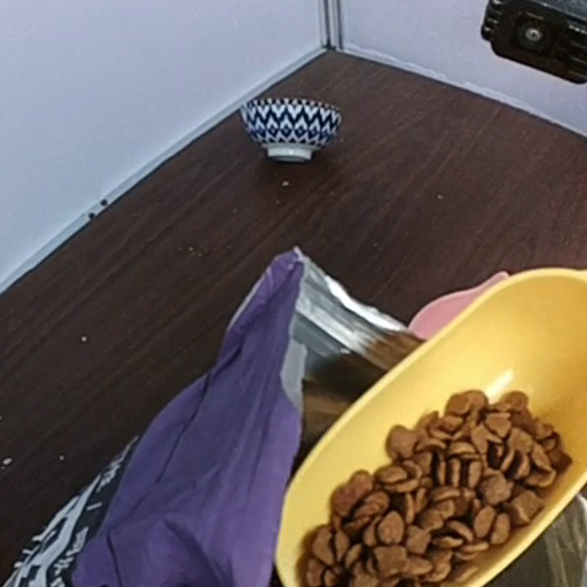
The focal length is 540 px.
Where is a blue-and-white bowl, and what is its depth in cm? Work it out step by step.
Location: (293, 127)
Edges: (246, 130), (338, 130)
Size in the image = 338 − 246 = 92 px
Physical size ≈ 10.1 cm
Distance from the camera = focal length × physical size ÷ size in the image = 540 × 10.1 ÷ 92 = 59.3 cm
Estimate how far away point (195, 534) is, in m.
0.091
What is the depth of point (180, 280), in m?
0.532
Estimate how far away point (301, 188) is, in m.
0.585
